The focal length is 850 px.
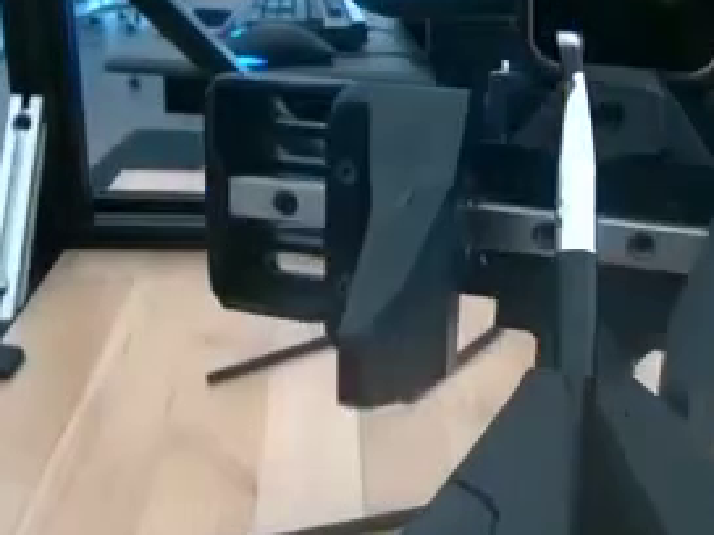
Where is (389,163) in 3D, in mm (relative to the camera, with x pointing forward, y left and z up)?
(170, -7, 20)

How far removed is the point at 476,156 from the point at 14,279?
422mm

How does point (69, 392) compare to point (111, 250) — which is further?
point (111, 250)

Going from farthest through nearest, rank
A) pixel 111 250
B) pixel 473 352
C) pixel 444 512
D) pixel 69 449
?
pixel 111 250
pixel 473 352
pixel 69 449
pixel 444 512

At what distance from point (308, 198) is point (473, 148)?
43 millimetres

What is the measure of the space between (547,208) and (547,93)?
29 mm

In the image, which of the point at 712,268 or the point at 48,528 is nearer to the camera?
the point at 712,268

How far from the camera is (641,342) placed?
18.2cm

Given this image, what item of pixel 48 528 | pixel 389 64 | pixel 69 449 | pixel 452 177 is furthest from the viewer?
pixel 389 64

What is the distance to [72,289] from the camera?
570 mm

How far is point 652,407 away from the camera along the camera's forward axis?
0.292 ft

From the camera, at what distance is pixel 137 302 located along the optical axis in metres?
0.556

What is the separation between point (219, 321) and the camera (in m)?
0.535

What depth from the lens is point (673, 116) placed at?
17.8cm

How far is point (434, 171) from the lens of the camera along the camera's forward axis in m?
0.167

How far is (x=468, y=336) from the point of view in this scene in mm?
522

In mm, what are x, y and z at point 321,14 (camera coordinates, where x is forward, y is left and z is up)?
(1069, 40, 311)

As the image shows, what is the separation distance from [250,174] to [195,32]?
0.403m

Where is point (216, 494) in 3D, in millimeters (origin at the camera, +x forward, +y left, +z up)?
(387, 59, -99)

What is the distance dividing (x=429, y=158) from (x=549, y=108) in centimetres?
3.9

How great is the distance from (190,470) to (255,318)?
0.489 feet

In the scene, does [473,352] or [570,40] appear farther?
[473,352]

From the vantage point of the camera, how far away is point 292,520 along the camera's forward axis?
0.369 meters
